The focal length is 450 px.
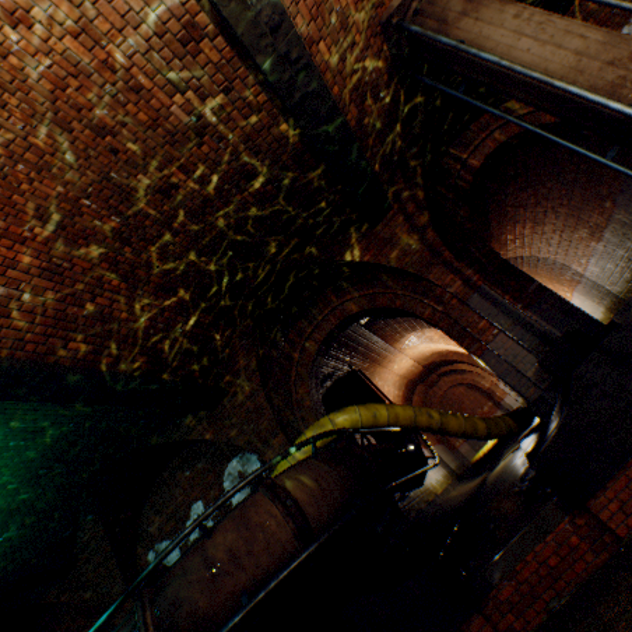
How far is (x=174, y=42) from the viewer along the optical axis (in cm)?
398

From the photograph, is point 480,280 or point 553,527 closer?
point 553,527

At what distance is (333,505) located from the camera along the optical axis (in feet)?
20.6

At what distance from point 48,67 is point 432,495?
15755 millimetres

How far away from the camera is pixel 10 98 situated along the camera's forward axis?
3518mm

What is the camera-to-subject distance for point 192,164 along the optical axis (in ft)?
17.5

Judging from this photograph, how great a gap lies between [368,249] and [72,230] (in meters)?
5.76

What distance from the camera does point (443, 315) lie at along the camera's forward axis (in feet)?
30.6

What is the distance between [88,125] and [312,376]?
23.7 ft

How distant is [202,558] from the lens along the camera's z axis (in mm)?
5620

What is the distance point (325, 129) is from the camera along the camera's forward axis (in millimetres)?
5966

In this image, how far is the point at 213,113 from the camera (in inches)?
193

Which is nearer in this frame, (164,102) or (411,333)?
(164,102)

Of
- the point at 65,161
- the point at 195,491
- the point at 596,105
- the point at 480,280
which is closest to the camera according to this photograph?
the point at 65,161

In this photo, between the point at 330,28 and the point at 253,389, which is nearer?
the point at 330,28

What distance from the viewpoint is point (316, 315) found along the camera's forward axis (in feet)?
33.1

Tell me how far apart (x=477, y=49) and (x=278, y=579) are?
21.9 ft

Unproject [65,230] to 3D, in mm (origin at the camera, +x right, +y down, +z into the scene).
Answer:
(-2885, -986, 4755)

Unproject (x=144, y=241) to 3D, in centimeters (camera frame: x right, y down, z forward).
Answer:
(-231, -101, 571)

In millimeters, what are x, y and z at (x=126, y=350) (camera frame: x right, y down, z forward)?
(-2882, 502, 6569)

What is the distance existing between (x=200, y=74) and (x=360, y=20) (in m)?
2.50

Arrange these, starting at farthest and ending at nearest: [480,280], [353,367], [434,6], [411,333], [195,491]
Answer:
[411,333] → [353,367] → [195,491] → [480,280] → [434,6]

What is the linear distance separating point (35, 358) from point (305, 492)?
3.84m
